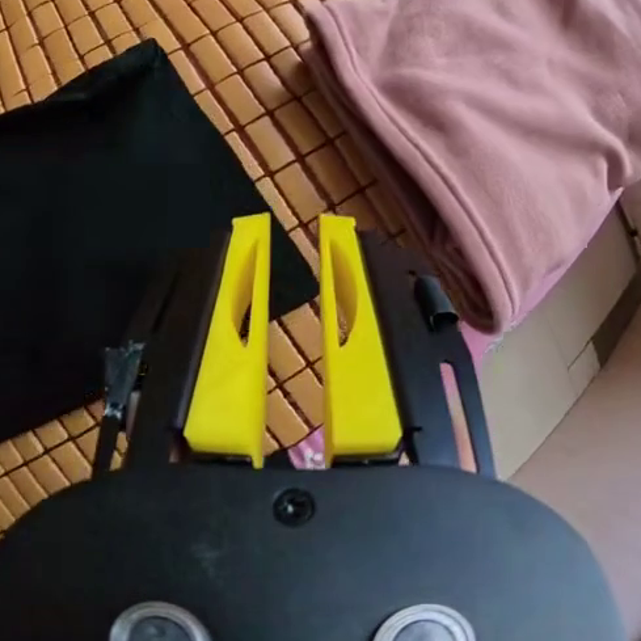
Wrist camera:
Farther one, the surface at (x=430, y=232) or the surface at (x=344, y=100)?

the surface at (x=430, y=232)

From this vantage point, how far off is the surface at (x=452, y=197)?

around 19.5 centimetres

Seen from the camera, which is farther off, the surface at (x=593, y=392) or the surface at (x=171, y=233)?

the surface at (x=593, y=392)

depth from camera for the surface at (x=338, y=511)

around 5.3 centimetres

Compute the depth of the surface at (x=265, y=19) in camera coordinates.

around 21.4 centimetres

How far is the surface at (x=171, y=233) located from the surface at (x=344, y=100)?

around 14.3 centimetres

